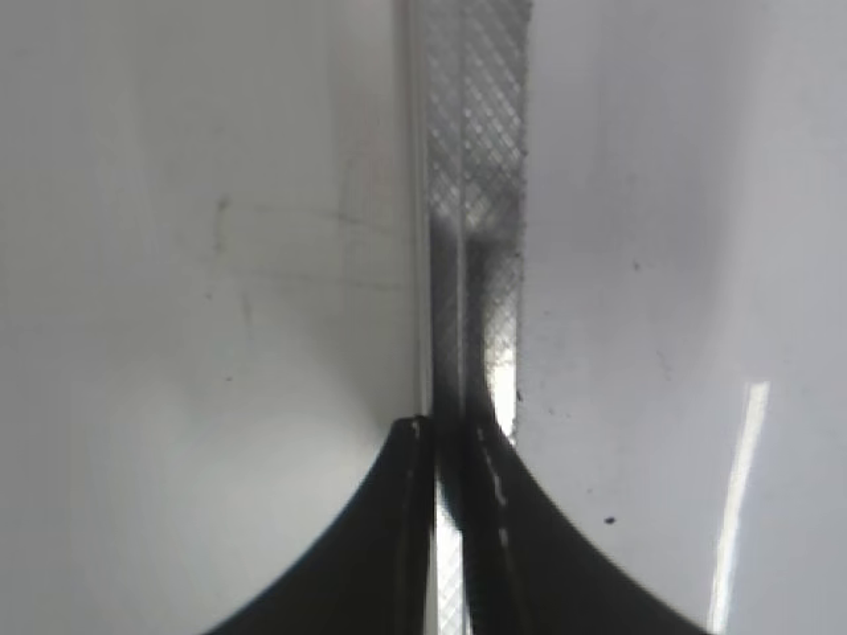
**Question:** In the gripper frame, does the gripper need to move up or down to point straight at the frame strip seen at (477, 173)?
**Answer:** You'd move up.

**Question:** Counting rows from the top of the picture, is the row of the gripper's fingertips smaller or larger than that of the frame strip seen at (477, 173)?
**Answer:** The row number is larger for the gripper's fingertips.

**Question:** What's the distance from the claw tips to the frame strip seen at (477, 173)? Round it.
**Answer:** Close to 6 centimeters.

